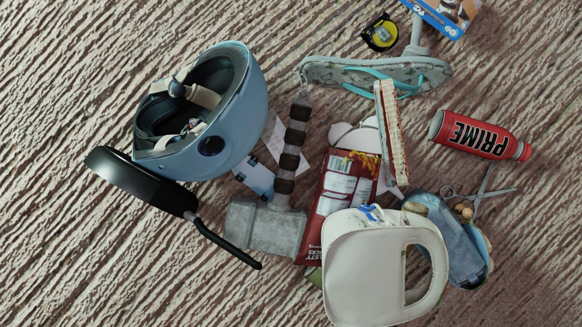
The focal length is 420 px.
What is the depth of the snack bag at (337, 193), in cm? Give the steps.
Edges: (353, 150), (320, 266)
Real span parallel to the image plane ≈ 20.2 cm
Apparent span = sqrt((353 - 320)^2 + (266 - 150)^2) = 121 px
Distance = focal length * real span / apparent span = 420 * 20.2 / 121 = 70.1 cm
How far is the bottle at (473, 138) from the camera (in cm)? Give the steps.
Edges: (430, 123), (531, 154)
Real span parallel to the image plane ≈ 19.3 cm
Apparent span = sqrt((531 - 430)^2 + (154 - 123)^2) = 106 px
Distance = focal length * real span / apparent span = 420 * 19.3 / 106 = 76.5 cm
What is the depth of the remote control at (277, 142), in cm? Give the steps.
Edges: (268, 111), (306, 170)
Real span parallel to the image plane ≈ 13.5 cm
Apparent span = sqrt((306 - 268)^2 + (170 - 111)^2) = 70 px
Distance = focal length * real span / apparent span = 420 * 13.5 / 70 = 81.0 cm
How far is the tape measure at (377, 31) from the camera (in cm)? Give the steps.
Edges: (368, 46), (395, 23)
Real span parallel to the image plane ≈ 6.6 cm
Apparent span = sqrt((395 - 368)^2 + (46 - 23)^2) = 35 px
Distance = focal length * real span / apparent span = 420 * 6.6 / 35 = 79.2 cm
